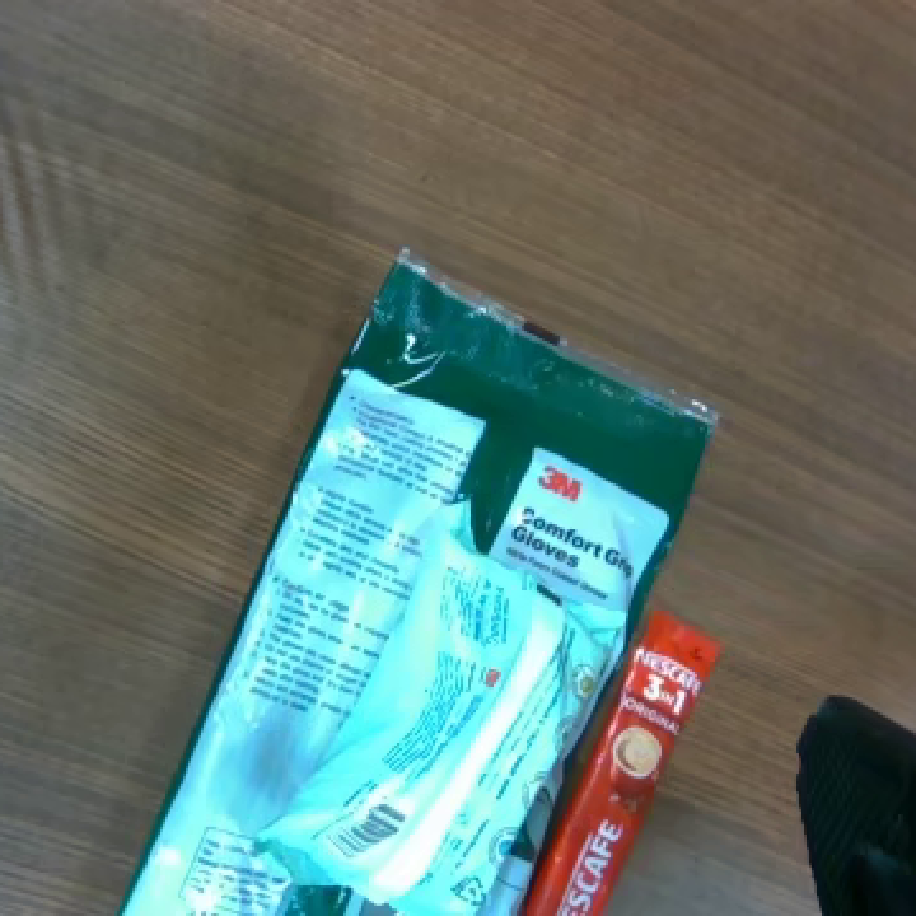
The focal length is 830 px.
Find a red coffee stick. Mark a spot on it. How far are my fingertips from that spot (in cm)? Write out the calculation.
Where the fingertips would meet: at (363, 751), depth ≈ 9.5 cm
Red coffee stick: at (586, 853), depth ≈ 28.5 cm
Ahead = object depth − fingertip depth = 28.5 − 9.5 = 19.0 cm
Right of the fingertips ≈ 7.5 cm
Down from the fingertips ≈ 10.3 cm
Distance = √(ahead² + right² + down²) = √(19.0² + 7.5² + 10.3²) = 22.9 cm
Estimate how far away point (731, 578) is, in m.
0.32
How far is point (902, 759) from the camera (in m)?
0.08
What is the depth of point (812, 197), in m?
0.35
